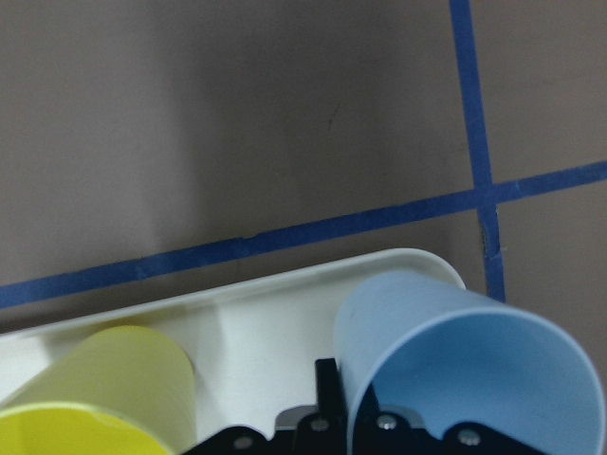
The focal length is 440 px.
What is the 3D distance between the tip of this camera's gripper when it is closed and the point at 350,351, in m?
0.01

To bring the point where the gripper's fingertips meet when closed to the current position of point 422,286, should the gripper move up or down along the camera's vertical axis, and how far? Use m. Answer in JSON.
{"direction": "up", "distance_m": 0.032}

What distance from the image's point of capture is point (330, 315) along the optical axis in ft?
0.71

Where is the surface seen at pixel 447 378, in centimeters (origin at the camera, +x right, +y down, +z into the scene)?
(6.6, 7.0, 20.5)

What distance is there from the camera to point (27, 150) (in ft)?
0.61

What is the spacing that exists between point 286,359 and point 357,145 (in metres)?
0.11

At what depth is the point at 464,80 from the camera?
0.21 meters

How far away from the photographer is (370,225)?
0.22 metres

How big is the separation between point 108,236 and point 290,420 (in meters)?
0.12

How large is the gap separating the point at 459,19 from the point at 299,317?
0.16 m

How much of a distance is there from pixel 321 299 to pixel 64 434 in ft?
0.41

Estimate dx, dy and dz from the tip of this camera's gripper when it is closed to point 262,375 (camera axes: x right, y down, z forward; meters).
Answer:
(-0.034, 0.015, 0.057)

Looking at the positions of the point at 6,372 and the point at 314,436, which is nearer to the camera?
the point at 314,436

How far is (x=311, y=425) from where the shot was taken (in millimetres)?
112

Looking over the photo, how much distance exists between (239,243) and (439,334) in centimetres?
10.7

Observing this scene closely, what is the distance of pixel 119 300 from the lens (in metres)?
0.20

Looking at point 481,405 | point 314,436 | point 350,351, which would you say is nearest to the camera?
point 314,436

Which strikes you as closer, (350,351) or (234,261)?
(350,351)

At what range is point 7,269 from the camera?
0.19 meters

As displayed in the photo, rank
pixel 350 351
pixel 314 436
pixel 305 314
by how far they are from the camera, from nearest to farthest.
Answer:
pixel 314 436 → pixel 350 351 → pixel 305 314

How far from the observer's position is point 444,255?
225 mm

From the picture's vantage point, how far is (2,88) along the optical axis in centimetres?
18.2

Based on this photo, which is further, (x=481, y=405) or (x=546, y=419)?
(x=481, y=405)

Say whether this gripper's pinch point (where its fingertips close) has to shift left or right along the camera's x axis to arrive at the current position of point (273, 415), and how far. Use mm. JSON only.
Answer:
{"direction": "left", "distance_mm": 29}

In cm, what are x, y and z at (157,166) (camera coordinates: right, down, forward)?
(-6.6, -2.8, 19.7)

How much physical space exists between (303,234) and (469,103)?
10.3 cm

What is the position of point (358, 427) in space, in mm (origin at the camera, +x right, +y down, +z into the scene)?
(14, 52, 114)
